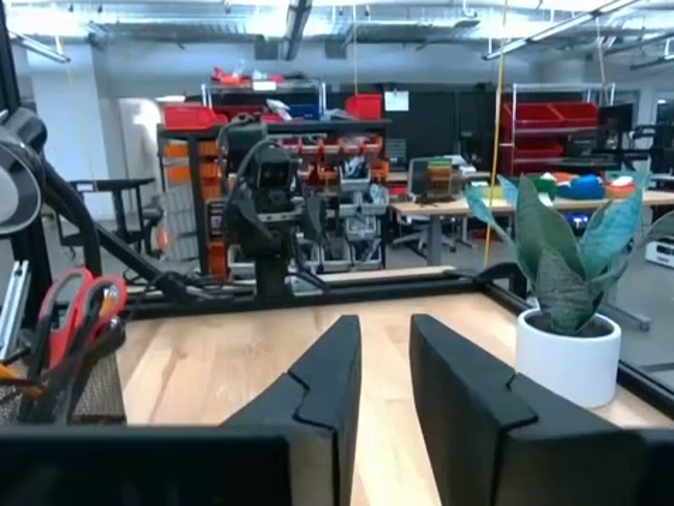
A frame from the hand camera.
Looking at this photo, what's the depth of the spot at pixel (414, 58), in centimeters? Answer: 493.1 centimeters from the camera.
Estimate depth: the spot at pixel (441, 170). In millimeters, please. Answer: I'd say 2772 millimeters.
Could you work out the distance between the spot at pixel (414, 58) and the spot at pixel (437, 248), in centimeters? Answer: Estimated: 304.9 centimeters.
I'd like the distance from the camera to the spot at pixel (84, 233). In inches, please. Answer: Roughly 24.0 inches from the viewpoint.
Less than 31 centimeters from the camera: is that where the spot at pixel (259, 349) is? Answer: no
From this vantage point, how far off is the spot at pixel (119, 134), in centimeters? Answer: Maybe 474.7 centimeters.
